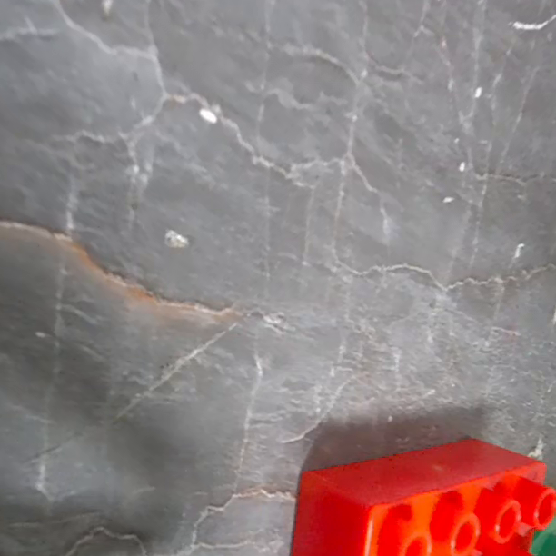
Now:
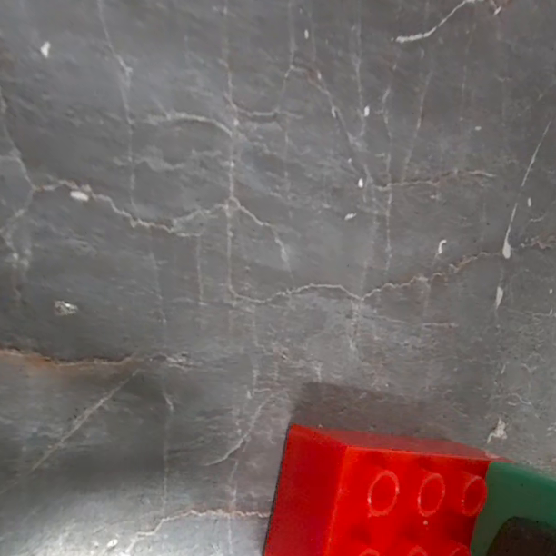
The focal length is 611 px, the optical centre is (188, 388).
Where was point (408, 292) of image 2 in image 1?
[485, 291]
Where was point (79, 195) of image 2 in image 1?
[208, 115]
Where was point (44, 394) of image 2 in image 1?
[141, 334]
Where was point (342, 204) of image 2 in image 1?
[443, 185]
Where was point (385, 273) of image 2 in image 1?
[469, 266]
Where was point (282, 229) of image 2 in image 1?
[387, 199]
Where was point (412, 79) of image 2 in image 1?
[521, 69]
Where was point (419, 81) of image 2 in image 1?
[526, 73]
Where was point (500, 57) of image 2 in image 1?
out of view
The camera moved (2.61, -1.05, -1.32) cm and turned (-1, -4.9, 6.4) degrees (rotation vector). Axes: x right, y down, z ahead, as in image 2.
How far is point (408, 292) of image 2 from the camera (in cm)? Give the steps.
Match in image 1: (485, 291)
Lens distortion: small, but non-square pixels can throw off triangulation
Depth ≈ 15.6 cm
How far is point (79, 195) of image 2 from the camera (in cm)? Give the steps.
Match in image 1: (208, 115)
Lens distortion: small, but non-square pixels can throw off triangulation
Depth ≈ 10.9 cm
